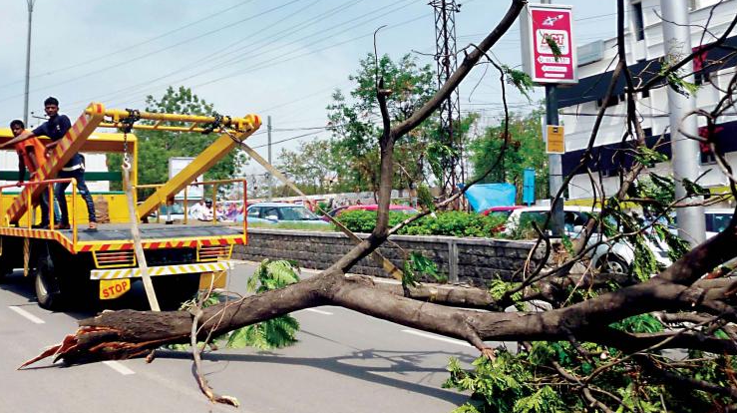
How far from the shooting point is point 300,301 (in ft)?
20.0

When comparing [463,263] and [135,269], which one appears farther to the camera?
[463,263]

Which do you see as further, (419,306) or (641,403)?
(419,306)

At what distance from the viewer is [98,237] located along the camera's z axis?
8428mm

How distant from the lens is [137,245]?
310 inches

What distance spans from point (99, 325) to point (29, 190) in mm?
4258

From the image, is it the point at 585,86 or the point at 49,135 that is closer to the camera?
the point at 49,135

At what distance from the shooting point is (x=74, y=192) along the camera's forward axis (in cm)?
809

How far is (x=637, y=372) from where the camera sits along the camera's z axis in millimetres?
4782

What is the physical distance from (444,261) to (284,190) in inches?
2222

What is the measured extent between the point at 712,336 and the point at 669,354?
6.78ft

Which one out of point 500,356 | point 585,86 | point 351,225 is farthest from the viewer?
point 585,86

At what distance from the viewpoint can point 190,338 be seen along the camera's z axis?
21.3 feet

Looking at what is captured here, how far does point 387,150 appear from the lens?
566 centimetres

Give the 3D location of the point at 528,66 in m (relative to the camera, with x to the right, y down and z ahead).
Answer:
(2.66, -2.34, 10.95)

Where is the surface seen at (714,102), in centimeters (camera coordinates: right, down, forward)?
(1169, -352, 2226)

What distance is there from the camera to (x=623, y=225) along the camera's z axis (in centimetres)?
528

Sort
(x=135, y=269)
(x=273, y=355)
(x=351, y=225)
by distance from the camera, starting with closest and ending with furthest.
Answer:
(x=273, y=355)
(x=135, y=269)
(x=351, y=225)

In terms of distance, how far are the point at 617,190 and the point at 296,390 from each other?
3246 millimetres

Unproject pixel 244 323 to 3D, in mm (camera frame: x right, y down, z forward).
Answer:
(-1224, 1160, 6418)

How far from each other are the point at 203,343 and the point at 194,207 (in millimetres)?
17325

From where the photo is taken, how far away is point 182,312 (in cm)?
668

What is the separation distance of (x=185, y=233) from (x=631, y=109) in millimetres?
6646
